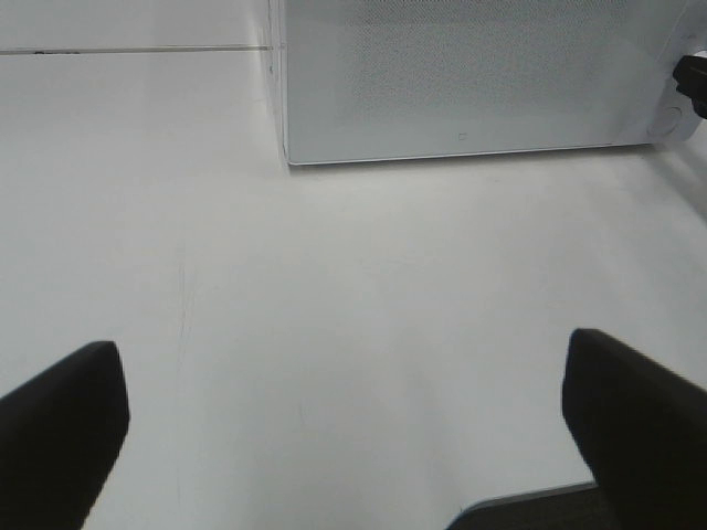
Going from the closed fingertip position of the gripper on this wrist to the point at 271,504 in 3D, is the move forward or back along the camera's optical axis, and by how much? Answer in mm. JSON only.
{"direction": "forward", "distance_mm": 207}

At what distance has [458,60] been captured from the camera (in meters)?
0.441

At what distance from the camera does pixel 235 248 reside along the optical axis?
0.456 metres

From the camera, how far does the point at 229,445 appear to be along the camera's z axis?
34.9 centimetres

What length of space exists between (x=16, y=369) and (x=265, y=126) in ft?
1.028

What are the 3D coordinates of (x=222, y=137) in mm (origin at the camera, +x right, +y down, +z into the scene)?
(-130, -104, 551)

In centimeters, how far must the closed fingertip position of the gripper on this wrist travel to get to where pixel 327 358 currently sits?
27.8

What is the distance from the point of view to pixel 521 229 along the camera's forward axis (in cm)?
48.4

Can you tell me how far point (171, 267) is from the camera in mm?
440

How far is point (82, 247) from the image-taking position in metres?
0.450

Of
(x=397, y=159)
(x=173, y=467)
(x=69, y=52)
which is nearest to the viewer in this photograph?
(x=173, y=467)

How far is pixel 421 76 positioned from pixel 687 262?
27.5 cm

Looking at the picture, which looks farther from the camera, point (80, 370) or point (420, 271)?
point (420, 271)

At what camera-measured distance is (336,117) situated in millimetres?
457

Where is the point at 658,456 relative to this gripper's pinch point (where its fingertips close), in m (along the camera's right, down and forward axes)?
(0.051, 0.004, -0.030)

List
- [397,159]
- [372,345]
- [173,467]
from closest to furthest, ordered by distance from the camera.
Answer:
[173,467] → [372,345] → [397,159]

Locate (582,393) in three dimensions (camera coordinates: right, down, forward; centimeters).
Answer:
(4.8, 3.2, 11.4)

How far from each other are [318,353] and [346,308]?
1.75 inches

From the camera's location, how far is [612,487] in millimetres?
105

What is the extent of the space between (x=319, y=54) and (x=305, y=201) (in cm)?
13.4

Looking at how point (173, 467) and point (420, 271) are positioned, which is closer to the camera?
point (173, 467)

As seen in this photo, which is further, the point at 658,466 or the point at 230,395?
the point at 230,395

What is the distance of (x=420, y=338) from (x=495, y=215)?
5.91 inches

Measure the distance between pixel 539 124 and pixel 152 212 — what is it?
1.175 ft

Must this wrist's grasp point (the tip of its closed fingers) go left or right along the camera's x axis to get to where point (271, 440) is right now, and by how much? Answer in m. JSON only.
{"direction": "left", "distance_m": 0.052}

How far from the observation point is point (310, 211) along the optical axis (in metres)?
0.489

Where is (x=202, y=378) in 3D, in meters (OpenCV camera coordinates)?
(-0.103, 0.095, 0.379)
